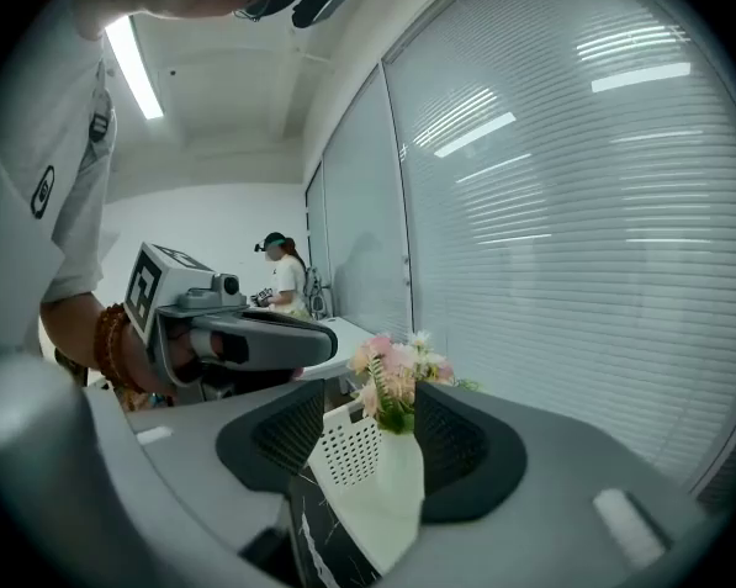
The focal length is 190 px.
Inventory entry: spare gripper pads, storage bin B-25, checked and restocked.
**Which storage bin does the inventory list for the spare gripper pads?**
The spare gripper pads are listed in bin B-25.

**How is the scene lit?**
Bright overhead tube lights illuminate it and reflect off the glass on the right.

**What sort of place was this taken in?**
An indoor room with white walls

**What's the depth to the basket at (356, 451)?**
27.2 centimetres

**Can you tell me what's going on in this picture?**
A fisheye view from a gripper shows its dark jaws around a white vase of pink and white flowers, with someone's arm and another gripper device on the left and a person in a cap in the background.

